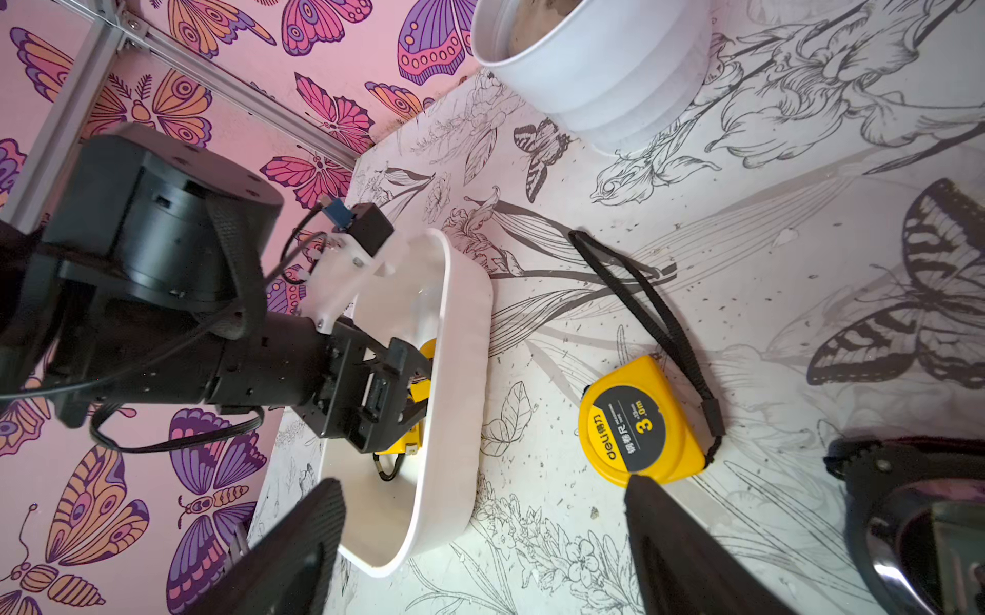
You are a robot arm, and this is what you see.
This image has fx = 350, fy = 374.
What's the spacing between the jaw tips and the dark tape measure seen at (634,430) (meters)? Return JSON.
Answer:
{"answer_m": 0.113}
